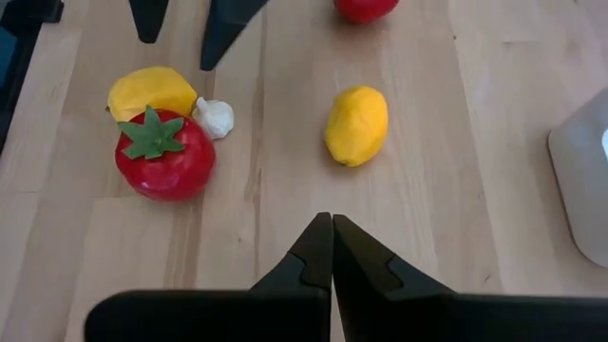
**Question:** To the gripper's fingertips, which is closer: the yellow fruit at column 357, row 124 or the garlic bulb?
**Answer:** yellow fruit

**Question:** If the yellow fruit at column 357, row 124 stays put, which way does the tomato at column 165, row 151 go to reach it, right or left?
**Answer:** right

